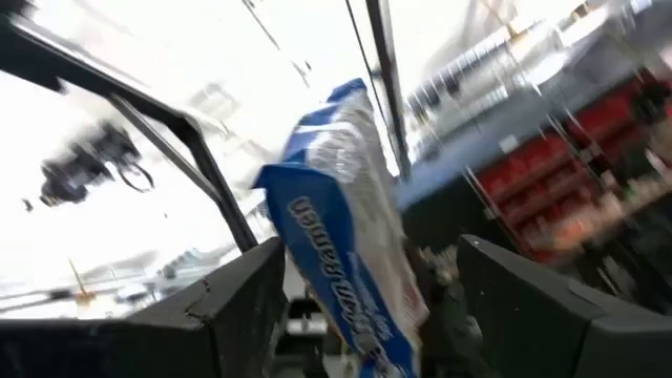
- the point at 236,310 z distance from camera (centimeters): 7
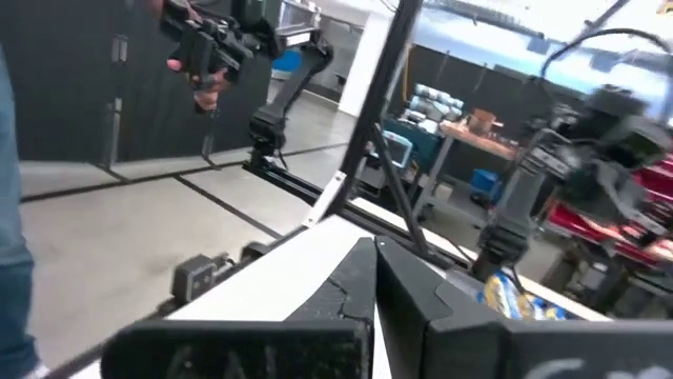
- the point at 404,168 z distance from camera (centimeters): 287
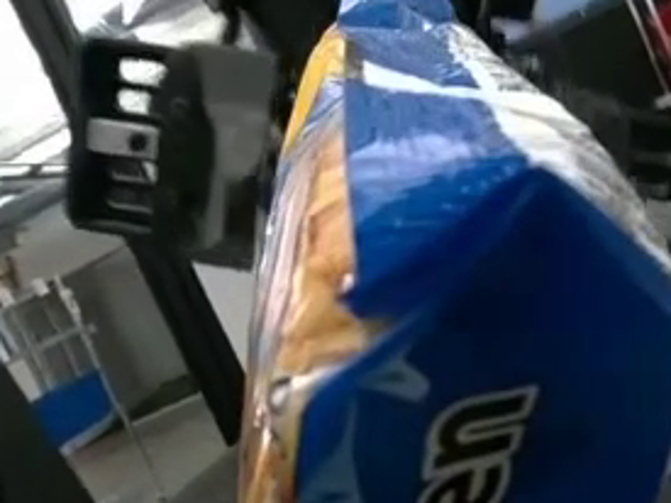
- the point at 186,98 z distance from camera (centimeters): 21
